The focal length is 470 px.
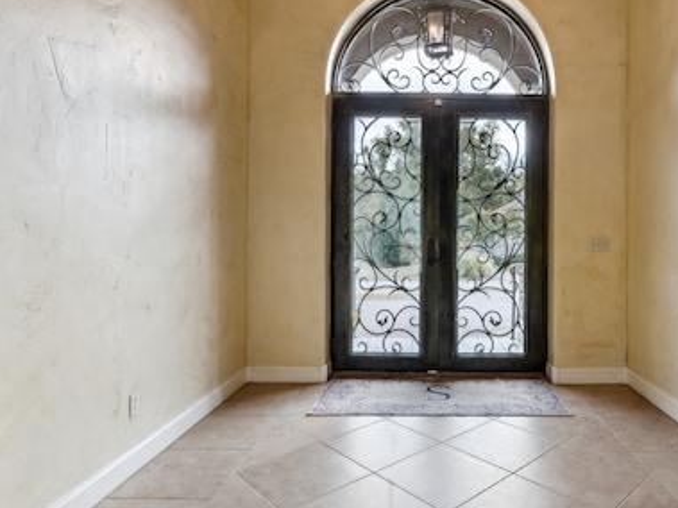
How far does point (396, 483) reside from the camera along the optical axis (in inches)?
88.6

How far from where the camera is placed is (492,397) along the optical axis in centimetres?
323

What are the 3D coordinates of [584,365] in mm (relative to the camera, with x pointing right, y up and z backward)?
(1912, -872, -3400)

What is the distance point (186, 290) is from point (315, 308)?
3.53 feet

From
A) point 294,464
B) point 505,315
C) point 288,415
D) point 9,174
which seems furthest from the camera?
point 505,315

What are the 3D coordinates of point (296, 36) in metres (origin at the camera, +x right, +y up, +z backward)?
(-0.30, 1.70, -3.74)

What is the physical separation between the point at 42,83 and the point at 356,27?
2559mm

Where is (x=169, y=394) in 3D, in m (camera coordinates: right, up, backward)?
(-0.89, -0.77, -2.86)

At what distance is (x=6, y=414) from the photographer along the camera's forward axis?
1.92m

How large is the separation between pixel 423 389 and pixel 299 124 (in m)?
2.24

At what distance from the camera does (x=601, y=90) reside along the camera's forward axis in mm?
3290

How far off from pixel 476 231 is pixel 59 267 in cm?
276

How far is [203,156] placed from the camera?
10.4 ft

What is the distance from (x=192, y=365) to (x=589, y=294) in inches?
112

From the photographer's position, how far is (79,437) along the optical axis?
88.4 inches

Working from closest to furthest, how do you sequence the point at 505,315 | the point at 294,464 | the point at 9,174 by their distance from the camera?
the point at 9,174, the point at 294,464, the point at 505,315

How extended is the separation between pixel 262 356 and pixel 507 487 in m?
2.22

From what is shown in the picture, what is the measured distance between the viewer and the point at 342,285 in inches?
156

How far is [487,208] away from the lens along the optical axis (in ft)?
12.1

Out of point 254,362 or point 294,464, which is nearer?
point 294,464

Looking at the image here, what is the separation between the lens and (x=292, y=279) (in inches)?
150

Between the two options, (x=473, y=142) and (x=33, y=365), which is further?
(x=473, y=142)
